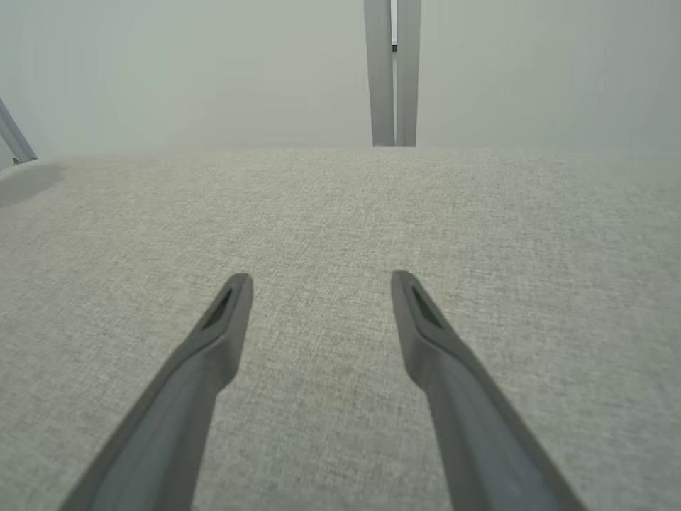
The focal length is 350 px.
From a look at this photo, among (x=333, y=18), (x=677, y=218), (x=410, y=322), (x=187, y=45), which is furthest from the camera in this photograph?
(x=187, y=45)

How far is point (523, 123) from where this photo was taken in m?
0.53

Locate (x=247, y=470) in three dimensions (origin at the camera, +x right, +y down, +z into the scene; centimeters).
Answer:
(-2.9, 6.7, 10.6)

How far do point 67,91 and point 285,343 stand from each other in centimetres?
96.2

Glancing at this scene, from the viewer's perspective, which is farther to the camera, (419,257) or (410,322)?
(419,257)

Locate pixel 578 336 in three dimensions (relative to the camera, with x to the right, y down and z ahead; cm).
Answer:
(8.5, 2.9, 13.2)

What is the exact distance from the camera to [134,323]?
15.6 cm

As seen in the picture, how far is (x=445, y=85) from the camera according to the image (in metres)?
0.53

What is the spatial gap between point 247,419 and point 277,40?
0.61 metres

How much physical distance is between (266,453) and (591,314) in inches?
5.05

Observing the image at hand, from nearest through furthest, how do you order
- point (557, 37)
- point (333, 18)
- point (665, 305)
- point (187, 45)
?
point (665, 305), point (557, 37), point (333, 18), point (187, 45)

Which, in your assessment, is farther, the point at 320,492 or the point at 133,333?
the point at 133,333

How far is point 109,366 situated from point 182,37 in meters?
0.66

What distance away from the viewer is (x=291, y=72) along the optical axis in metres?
0.59

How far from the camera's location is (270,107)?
63.8 cm

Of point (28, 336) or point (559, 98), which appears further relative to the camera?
point (559, 98)

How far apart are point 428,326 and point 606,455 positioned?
0.07m

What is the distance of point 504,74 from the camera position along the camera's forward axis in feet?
1.64

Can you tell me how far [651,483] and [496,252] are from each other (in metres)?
0.10

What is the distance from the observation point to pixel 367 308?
15.1 centimetres

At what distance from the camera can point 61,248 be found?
21.7 centimetres

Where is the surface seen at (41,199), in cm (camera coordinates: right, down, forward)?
(-27.6, -5.2, 29.4)

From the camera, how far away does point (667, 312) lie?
0.451 ft
